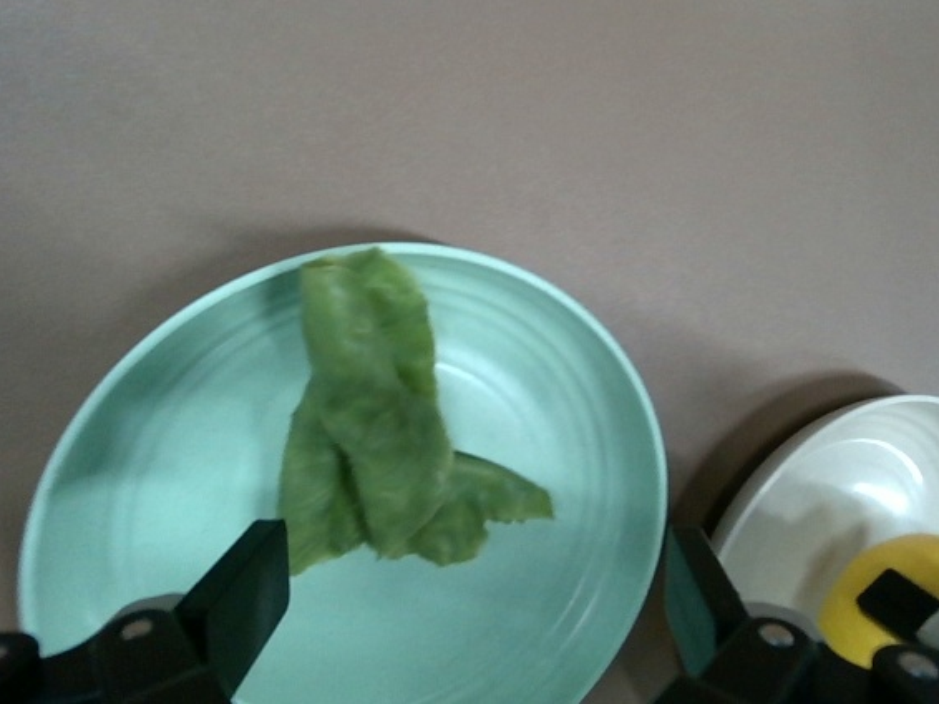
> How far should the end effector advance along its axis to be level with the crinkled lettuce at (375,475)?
About 2.7 cm, forward only.
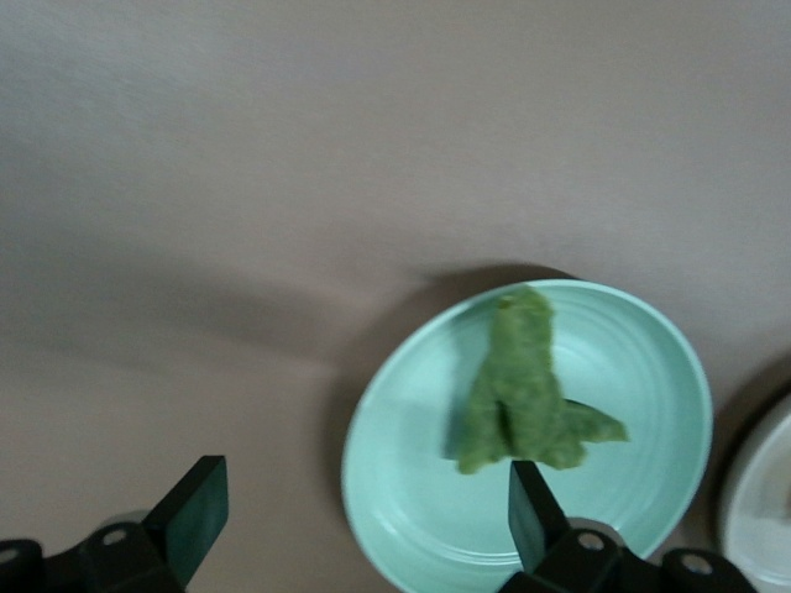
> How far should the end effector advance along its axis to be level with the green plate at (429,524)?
About 9.1 cm, forward only.
